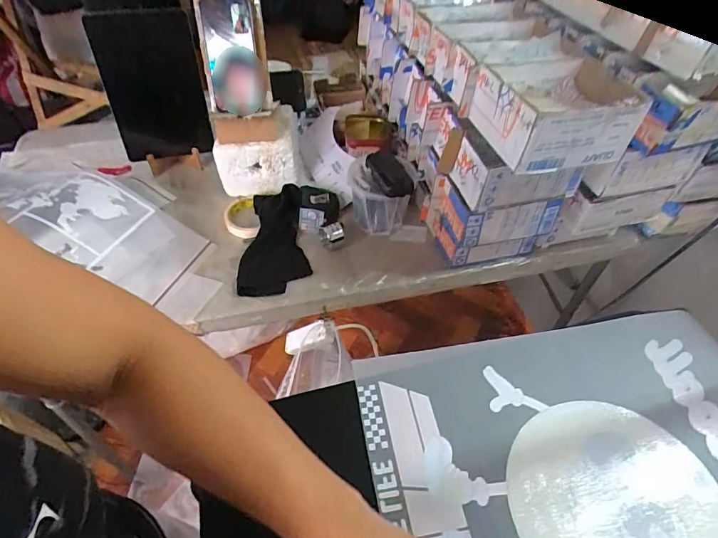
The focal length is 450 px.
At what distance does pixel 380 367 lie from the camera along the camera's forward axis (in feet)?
1.597

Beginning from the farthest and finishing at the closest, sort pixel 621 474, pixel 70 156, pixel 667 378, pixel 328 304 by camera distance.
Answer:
pixel 70 156, pixel 328 304, pixel 667 378, pixel 621 474

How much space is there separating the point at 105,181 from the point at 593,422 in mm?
797

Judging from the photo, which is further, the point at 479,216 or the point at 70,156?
the point at 70,156

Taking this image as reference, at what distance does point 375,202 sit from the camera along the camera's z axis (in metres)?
0.753

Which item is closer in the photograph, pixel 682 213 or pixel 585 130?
pixel 585 130

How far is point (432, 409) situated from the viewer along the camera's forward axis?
0.458 m

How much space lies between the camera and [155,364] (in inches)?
12.05

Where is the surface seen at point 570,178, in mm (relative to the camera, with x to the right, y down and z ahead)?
(287, -122, 611)

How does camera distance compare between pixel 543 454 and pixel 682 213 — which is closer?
pixel 543 454

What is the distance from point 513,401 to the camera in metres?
0.465

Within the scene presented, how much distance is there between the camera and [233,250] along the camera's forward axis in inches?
31.58

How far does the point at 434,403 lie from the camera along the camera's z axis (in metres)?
0.465

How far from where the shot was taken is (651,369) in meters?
0.492

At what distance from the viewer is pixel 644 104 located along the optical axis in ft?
1.651

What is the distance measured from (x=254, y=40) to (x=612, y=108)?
1.792 feet

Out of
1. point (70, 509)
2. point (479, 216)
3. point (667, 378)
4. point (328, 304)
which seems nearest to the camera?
point (70, 509)

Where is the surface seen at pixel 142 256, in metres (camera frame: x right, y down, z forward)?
(-0.352, -0.020, 0.730)

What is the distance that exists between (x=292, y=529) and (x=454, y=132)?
0.520 meters

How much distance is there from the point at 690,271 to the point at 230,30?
3.019ft

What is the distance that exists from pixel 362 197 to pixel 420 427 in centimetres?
42.7

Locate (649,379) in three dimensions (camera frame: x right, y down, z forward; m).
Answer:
(0.313, 0.119, 0.485)

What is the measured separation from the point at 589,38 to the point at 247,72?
0.507 meters
